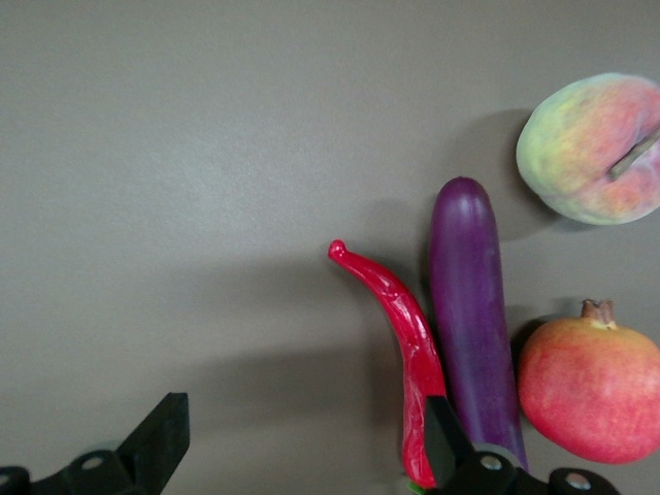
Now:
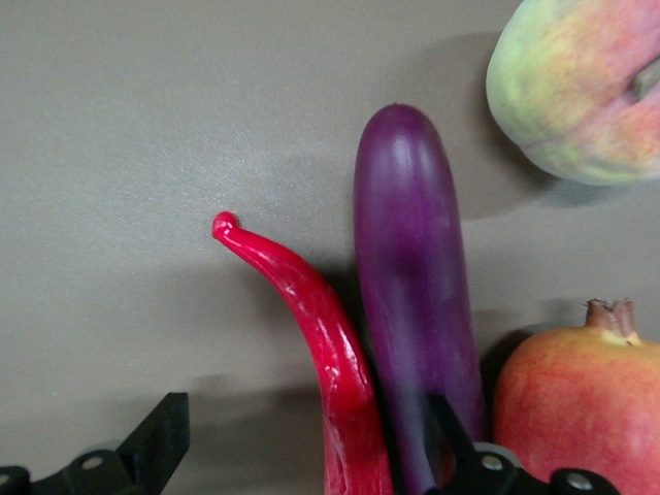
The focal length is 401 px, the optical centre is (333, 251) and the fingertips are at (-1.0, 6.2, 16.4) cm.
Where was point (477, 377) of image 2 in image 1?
[509, 350]
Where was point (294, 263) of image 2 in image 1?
[387, 275]
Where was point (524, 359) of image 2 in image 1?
[540, 338]
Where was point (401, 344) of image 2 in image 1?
[461, 328]
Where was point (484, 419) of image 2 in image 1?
[512, 377]
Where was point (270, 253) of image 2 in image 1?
[371, 268]
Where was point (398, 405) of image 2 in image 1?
[457, 368]
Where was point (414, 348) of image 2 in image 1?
[469, 330]
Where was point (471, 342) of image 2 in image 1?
[505, 327]
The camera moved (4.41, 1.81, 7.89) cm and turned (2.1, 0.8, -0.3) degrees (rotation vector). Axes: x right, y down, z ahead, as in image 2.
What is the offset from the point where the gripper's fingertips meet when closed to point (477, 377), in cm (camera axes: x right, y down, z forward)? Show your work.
Same point in image 1: (509, 350)
Lens distortion: small
With the camera's turn undone = (509, 350) rotated by (-2.1, -0.8, 0.3) degrees = (503, 366)
Parallax in x = 503 - 477 = 26 px
Pixels from centre = 503 - 333 = 170 px
Depth = (focal length * move right - pixels from centre * move ahead) / parallax = (401 * 4.41 - 170 * 7.89) / 26 = (1768.41 - 1341.3) / 26 = 427.11 / 26 = 16.4 cm
Right of the camera = (x - centre x) * depth / focal length = (477 - 333) * 16.4 / 401 = 5.9 cm
Down from the camera = (y - centre y) * depth / focal length = (377 - 251) * 16.4 / 401 = 5.2 cm
Offset = (right, down, depth) - fingertips = (5.9, 5.2, 16.4) - (-1.0, 6.2, 16.4) = (6.9, -1.0, 0.0) cm
Would the fingertips close on that exact spot? no
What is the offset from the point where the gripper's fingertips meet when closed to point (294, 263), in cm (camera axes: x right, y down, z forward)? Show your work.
Same point in image 1: (387, 275)
Lens distortion: small
With the camera's turn undone = (387, 275) rotated by (-2.1, -0.8, 0.3) degrees = (381, 290)
Parallax in x = 381 - 294 = 87 px
Pixels from centre = 381 - 333 = 48 px
Depth = (focal length * move right - pixels from centre * move ahead) / parallax = (401 * 4.41 - 48 * 7.89) / 87 = (1768.41 - 378.72) / 87 = 1389.69 / 87 = 16.0 cm
Right of the camera = (x - centre x) * depth / focal length = (294 - 333) * 16.0 / 401 = -1.6 cm
Down from the camera = (y - centre y) * depth / focal length = (263 - 251) * 16.0 / 401 = 0.5 cm
Offset = (right, down, depth) - fingertips = (-1.6, 0.5, 16.0) - (-1.0, 6.2, 16.4) = (-0.6, -5.7, -0.4) cm
Would the fingertips close on that exact spot? no
